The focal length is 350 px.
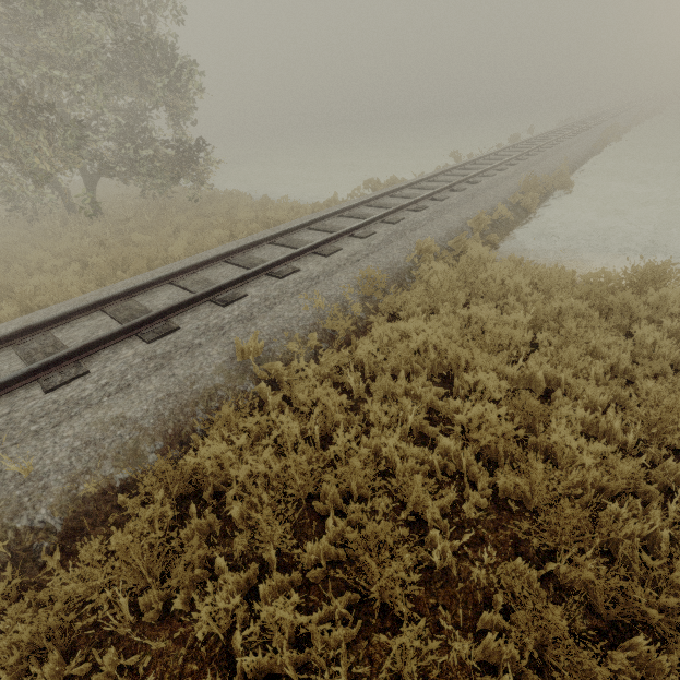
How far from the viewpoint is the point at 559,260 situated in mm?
8616

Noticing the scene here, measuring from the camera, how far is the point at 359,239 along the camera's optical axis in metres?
8.83

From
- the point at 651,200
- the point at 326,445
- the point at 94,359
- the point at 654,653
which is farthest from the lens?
the point at 651,200

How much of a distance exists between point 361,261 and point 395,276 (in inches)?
39.2

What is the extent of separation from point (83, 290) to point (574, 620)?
34.6ft

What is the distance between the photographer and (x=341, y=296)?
6716 millimetres

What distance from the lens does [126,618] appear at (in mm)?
2899

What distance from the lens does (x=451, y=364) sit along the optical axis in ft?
16.5

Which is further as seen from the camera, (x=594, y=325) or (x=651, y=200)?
(x=651, y=200)

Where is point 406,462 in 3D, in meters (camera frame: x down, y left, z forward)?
(1.40, -0.76, 4.00)

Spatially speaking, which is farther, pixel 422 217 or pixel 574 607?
pixel 422 217

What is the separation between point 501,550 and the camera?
3.24m

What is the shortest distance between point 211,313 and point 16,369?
9.35ft

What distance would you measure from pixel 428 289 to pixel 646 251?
6385mm

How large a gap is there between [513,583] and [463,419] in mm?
1587

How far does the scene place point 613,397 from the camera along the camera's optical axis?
458 centimetres

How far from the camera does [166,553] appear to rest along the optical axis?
11.3 ft

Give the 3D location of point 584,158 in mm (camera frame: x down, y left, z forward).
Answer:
(-9749, -13125, 18842)

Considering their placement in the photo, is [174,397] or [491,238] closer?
[174,397]

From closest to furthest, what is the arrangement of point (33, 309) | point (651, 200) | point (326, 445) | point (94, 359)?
point (326, 445) < point (94, 359) < point (33, 309) < point (651, 200)

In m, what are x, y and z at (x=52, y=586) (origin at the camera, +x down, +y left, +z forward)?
(2.29, 2.66, 3.22)
